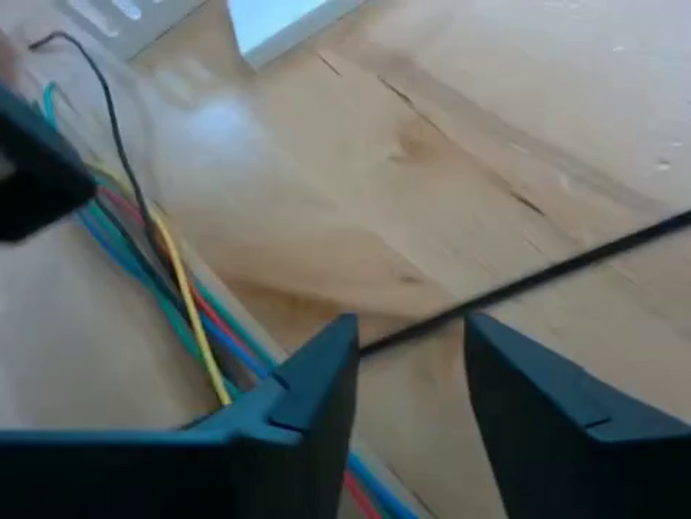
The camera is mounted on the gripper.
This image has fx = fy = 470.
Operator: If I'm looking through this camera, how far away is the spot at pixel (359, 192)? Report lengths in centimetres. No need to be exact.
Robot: Around 16 centimetres
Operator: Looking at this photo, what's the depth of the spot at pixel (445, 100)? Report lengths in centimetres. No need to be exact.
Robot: Around 16 centimetres
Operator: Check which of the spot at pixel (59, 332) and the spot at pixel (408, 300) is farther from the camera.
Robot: The spot at pixel (59, 332)
